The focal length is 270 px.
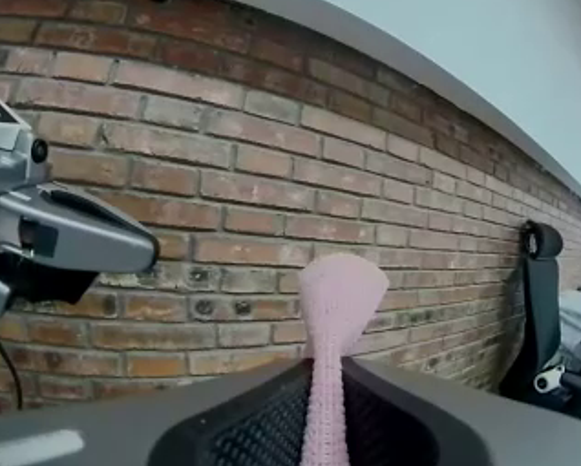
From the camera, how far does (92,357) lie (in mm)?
467

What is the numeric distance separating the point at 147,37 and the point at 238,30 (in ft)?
0.605

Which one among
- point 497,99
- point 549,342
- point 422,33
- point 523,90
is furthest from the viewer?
point 549,342

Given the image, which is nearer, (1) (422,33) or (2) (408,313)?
(1) (422,33)

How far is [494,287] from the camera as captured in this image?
955 millimetres

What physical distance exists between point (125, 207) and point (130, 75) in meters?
0.243

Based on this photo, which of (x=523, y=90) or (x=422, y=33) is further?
(x=523, y=90)

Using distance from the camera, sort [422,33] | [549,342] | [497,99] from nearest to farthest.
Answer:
[422,33] → [497,99] → [549,342]

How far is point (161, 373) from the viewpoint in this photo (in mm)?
521

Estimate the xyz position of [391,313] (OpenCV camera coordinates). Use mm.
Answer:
(285, 232, 733)

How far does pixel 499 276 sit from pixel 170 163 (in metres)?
1.244

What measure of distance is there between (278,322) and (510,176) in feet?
3.660

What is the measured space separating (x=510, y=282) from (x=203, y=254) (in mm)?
1276

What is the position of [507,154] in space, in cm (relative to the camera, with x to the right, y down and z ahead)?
(90.0, -33.3, 91.9)

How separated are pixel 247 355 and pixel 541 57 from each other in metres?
1.569

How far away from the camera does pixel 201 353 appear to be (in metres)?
0.549

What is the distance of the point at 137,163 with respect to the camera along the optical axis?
0.472 metres

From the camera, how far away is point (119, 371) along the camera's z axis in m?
0.488

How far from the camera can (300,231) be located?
60.3 cm

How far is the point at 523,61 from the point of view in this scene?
2.267ft

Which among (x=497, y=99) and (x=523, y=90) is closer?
(x=497, y=99)

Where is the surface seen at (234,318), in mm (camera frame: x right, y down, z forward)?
(-119, 180, 569)

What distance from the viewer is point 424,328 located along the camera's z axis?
79.9 cm
